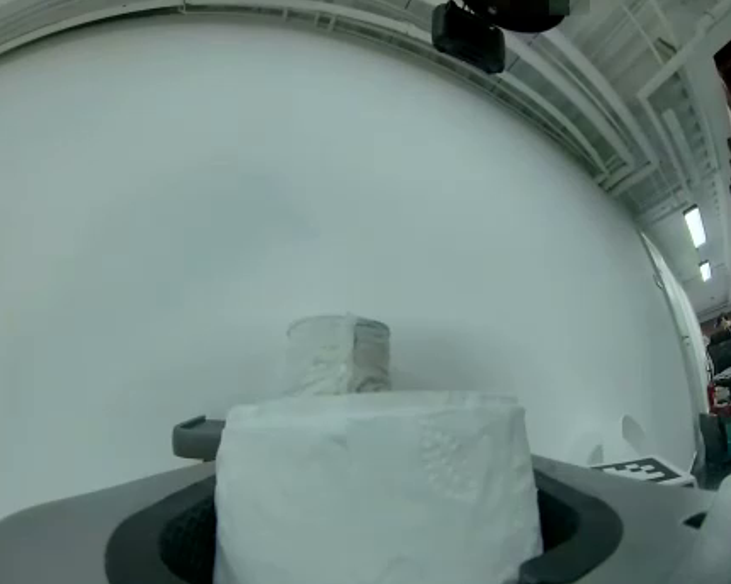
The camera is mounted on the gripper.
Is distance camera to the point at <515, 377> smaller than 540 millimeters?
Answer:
Yes
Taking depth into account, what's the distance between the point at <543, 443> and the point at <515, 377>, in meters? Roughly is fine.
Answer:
Approximately 0.14 meters
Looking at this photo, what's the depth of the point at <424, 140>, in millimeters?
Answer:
Approximately 649 millimeters
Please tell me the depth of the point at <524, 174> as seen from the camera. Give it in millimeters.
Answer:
Approximately 846 millimeters
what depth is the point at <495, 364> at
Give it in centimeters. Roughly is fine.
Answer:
Approximately 39 centimeters
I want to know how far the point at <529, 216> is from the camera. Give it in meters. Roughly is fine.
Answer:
Approximately 0.69 meters
